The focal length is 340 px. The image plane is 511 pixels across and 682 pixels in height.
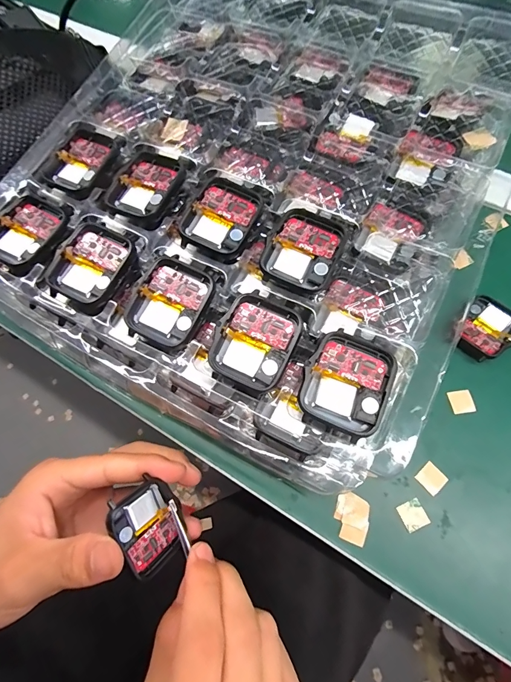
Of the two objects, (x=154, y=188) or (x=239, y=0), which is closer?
(x=154, y=188)

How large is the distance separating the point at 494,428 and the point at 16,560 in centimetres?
29.3

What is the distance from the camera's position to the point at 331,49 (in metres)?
0.23

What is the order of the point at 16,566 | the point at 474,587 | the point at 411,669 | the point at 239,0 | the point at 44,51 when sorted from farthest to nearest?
the point at 411,669, the point at 44,51, the point at 239,0, the point at 474,587, the point at 16,566

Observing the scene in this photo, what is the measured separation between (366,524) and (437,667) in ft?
2.96

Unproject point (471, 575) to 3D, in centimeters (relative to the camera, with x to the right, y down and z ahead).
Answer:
(12.7, 13.8, 20.0)

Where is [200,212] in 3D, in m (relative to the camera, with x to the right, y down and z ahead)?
(-0.031, -0.073, 0.192)

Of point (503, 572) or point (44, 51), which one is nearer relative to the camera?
point (503, 572)

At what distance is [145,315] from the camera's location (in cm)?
17.8

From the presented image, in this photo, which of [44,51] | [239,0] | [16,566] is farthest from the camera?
[44,51]

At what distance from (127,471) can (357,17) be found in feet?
1.09

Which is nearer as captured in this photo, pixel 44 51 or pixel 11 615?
pixel 11 615

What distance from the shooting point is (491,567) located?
20.1 cm

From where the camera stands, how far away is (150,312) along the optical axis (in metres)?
0.18

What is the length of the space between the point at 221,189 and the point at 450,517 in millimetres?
241

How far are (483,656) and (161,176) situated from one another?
1.13 metres

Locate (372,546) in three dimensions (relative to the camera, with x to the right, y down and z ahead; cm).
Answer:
(7.1, 12.5, 20.6)

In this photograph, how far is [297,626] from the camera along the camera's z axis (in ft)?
0.84

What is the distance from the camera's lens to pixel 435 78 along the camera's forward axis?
215 mm

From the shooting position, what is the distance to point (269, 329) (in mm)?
168

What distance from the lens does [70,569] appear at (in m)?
0.16

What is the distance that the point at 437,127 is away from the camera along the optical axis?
0.21m

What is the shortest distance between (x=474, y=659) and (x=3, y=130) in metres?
1.22
